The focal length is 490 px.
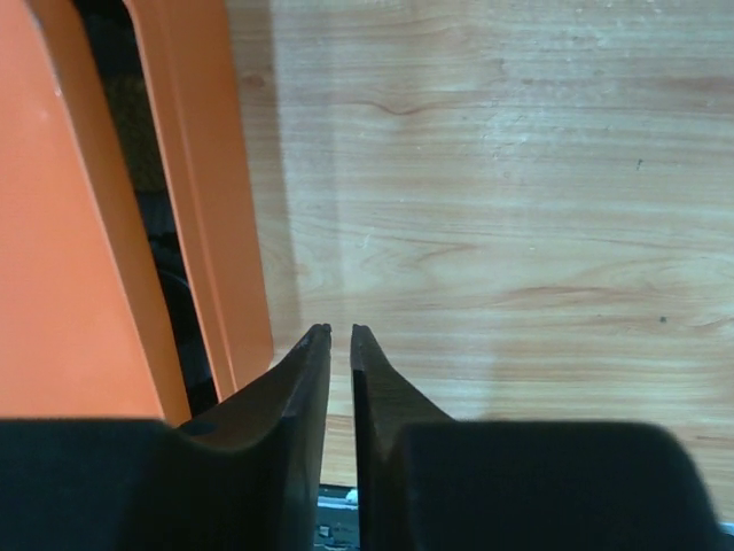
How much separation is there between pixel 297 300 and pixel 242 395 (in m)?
0.17

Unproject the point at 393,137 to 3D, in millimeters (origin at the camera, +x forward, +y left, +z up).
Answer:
(205, -11, 57)

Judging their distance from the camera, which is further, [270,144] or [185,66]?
[270,144]

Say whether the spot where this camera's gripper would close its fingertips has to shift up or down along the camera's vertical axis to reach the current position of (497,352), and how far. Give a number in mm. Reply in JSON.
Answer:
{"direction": "down", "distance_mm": 22}

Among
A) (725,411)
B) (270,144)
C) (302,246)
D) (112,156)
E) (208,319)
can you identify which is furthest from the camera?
(725,411)

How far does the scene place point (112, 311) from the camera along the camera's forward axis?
0.18 meters

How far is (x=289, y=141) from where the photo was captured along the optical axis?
21.1 centimetres

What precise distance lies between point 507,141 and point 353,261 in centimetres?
8.8

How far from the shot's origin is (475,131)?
0.654 feet

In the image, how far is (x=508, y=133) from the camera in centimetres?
19.9

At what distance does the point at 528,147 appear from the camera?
200 mm

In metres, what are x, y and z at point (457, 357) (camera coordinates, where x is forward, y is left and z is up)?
(0.263, -0.048, -0.043)

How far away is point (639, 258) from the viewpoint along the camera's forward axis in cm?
22.1

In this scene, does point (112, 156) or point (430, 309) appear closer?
point (112, 156)

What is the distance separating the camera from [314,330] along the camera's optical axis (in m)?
0.14

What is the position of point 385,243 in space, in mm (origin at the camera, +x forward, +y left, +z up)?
(232, -9, 15)

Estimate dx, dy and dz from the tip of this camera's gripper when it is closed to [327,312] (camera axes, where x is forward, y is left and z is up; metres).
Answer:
(0.108, 0.013, -0.001)

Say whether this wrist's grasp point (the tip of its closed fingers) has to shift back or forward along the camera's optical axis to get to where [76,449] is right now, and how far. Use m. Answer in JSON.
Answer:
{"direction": "back", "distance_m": 0.117}

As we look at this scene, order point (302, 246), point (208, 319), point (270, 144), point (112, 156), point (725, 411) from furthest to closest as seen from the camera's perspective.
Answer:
point (725, 411)
point (302, 246)
point (270, 144)
point (208, 319)
point (112, 156)

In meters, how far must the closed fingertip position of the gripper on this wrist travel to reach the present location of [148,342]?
0.07

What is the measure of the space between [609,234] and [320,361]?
0.16 m

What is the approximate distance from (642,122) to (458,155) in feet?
0.23

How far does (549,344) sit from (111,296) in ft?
0.66

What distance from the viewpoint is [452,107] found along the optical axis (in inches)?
7.71

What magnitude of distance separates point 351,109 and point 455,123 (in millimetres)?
43

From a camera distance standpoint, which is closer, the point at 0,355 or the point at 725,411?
the point at 0,355

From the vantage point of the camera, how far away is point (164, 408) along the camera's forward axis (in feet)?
0.61
